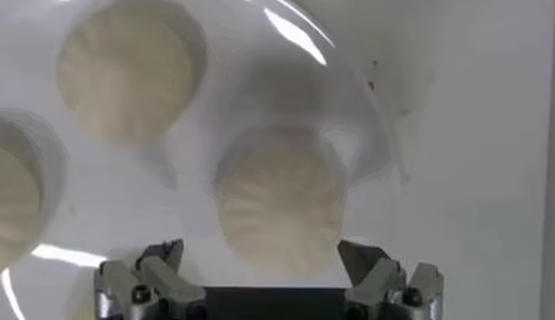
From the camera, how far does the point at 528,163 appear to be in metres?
0.327

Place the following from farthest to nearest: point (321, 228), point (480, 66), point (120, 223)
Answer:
point (480, 66) → point (321, 228) → point (120, 223)

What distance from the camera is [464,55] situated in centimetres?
31.4

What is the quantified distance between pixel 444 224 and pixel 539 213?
0.080 m

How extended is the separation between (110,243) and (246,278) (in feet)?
0.301

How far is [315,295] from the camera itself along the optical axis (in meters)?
0.159

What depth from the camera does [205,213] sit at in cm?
26.7

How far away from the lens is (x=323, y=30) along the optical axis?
28.2 cm

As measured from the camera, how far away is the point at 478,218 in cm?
31.7

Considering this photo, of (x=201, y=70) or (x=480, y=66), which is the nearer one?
(x=201, y=70)

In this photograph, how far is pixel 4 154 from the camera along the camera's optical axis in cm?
22.7

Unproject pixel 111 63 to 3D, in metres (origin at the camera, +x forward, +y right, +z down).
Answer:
(0.241, -0.101, -0.059)

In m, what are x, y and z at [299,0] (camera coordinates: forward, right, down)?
(0.283, 0.015, -0.110)

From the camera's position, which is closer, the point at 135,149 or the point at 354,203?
the point at 135,149

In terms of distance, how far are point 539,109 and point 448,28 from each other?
96 mm

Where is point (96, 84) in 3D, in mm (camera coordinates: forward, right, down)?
(239, -110, -46)

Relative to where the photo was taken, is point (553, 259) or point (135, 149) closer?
point (135, 149)

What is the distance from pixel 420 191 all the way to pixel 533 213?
3.74 inches

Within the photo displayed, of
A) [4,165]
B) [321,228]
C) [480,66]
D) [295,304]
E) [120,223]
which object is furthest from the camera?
[480,66]

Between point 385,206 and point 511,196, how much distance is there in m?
0.109

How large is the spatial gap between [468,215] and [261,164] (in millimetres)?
161

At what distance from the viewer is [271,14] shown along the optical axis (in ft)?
0.855

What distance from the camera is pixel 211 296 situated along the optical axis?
0.156 meters
